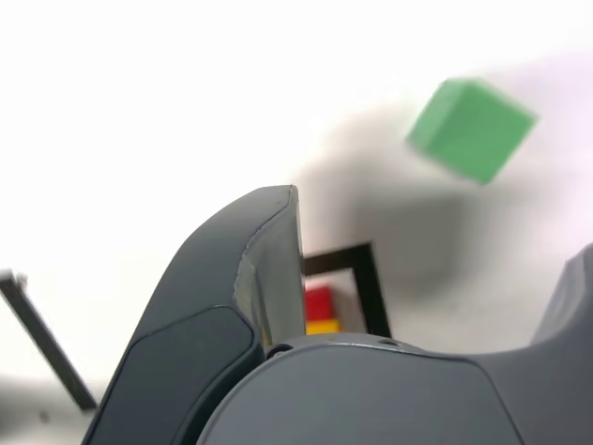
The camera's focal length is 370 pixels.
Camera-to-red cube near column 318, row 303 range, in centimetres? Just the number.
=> 24.4
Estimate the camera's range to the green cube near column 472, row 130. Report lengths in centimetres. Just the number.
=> 18.1
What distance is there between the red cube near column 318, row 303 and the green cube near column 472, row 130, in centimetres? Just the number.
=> 13.9
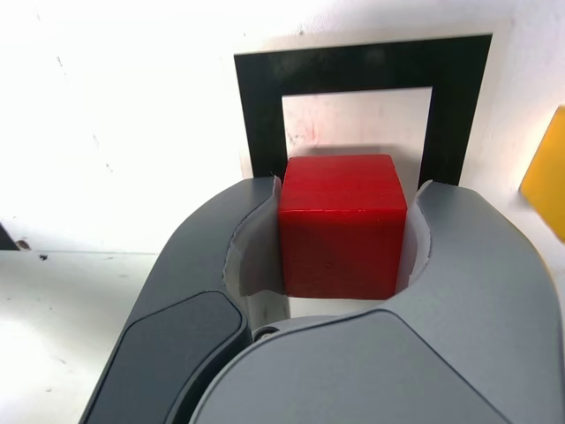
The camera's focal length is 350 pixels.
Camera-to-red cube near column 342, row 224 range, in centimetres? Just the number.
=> 10.6
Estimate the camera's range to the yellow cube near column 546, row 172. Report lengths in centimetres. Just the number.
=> 13.9
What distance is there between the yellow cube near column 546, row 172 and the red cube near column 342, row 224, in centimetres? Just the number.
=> 9.7
